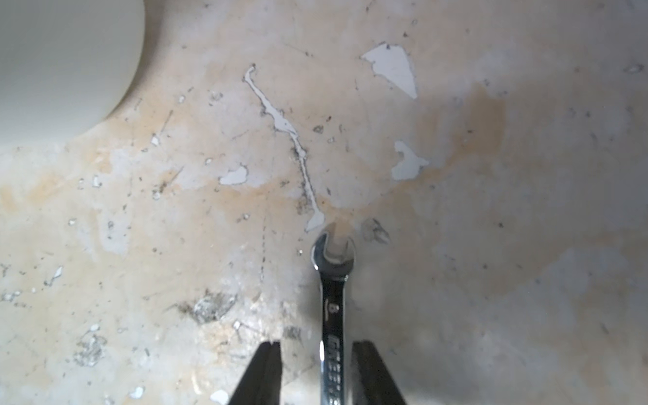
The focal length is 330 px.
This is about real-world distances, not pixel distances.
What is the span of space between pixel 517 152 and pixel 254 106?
83 mm

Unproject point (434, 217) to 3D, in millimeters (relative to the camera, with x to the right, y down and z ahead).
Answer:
(34, 4, 107)

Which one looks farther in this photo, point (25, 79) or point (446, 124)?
point (446, 124)

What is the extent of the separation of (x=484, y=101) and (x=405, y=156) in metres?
0.028

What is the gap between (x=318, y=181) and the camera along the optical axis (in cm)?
10.9

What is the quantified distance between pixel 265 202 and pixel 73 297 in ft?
0.281

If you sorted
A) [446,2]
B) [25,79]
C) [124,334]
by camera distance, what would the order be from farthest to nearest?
[124,334]
[446,2]
[25,79]

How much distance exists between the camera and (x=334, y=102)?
0.345 feet

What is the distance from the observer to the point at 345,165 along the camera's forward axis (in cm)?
10.7

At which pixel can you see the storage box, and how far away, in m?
(27,15), 0.057 m

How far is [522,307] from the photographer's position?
0.108 metres

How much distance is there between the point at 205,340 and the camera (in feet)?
0.390

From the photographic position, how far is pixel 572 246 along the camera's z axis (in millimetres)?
105

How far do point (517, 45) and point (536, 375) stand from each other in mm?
93

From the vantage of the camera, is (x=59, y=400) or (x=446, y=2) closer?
(x=446, y=2)

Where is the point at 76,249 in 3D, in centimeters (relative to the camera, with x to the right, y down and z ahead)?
(-9.6, 1.7, 12.0)

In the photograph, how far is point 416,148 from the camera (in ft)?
0.345

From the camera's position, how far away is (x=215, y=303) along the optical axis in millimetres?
117
